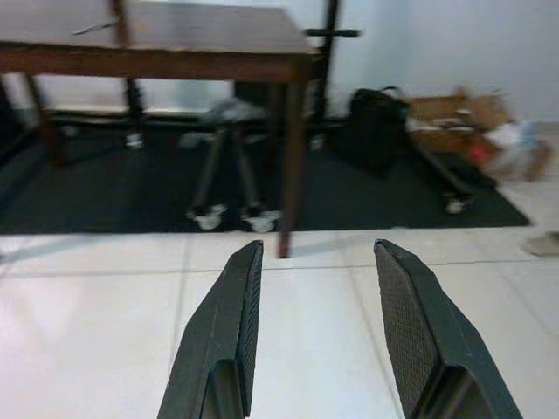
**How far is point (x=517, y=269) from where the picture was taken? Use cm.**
About 115.2 centimeters.

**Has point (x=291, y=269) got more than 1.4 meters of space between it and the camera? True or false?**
False

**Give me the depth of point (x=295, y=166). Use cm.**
Around 94.6 centimeters.

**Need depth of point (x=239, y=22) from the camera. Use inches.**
Estimated at 39.4 inches.

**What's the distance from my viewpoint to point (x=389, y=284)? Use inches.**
Looks like 3.8 inches.

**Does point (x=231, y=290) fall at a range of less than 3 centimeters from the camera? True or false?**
False

